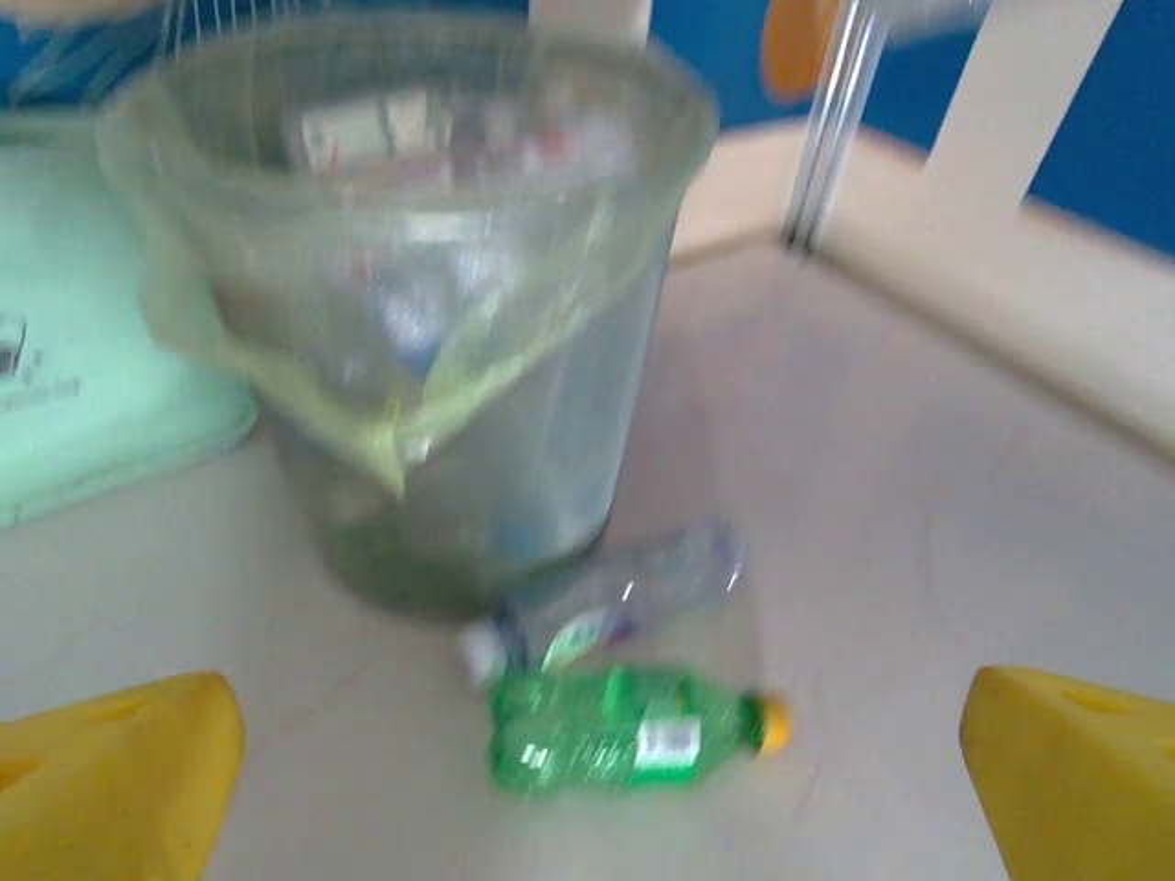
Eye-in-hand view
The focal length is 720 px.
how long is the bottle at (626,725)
I'd say 157 mm.
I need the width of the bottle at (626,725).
I'd estimate 56 mm.
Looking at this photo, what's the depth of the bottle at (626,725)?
Around 350 mm.
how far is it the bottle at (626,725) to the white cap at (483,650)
About 90 mm apart.
